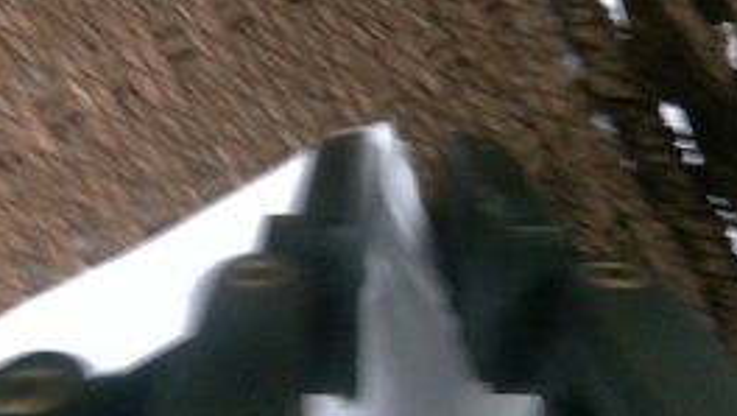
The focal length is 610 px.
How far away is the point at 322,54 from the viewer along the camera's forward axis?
4.29 inches

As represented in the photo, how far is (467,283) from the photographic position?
8.9 centimetres

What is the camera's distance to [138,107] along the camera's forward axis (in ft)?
0.356

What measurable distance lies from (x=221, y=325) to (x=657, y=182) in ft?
0.269

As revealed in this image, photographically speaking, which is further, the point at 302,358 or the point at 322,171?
the point at 322,171

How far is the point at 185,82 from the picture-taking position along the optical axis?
4.29 inches

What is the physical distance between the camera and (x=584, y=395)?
6.7cm

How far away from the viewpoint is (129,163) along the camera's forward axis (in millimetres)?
108

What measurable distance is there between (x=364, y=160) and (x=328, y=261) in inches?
0.89

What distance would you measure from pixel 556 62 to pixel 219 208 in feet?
0.217

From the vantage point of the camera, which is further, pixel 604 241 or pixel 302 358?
pixel 604 241

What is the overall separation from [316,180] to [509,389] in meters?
0.041

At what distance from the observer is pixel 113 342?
0.102 meters

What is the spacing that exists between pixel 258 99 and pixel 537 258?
5.8 centimetres

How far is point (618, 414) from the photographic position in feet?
0.195

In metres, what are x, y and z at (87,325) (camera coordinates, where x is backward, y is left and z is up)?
(-0.108, 0.051, -0.021)

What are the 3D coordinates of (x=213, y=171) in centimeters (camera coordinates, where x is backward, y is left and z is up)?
(-10.9, 2.8, 0.6)

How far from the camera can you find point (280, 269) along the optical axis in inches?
2.98

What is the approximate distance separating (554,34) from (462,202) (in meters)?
0.040

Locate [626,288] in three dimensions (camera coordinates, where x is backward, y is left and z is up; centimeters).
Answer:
(-7.3, -3.1, -1.0)

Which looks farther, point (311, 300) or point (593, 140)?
point (593, 140)
